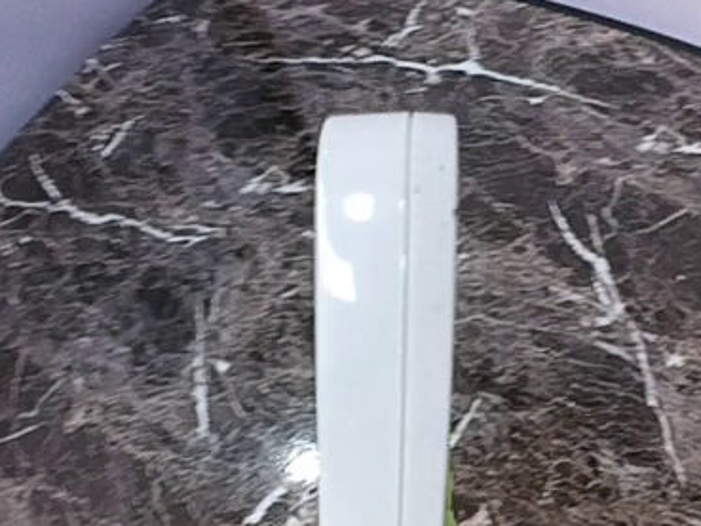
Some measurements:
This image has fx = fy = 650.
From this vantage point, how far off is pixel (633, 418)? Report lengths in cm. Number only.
27.9

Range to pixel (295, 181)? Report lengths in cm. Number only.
41.2

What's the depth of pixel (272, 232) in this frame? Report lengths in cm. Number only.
39.3

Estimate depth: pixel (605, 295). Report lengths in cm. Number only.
31.8

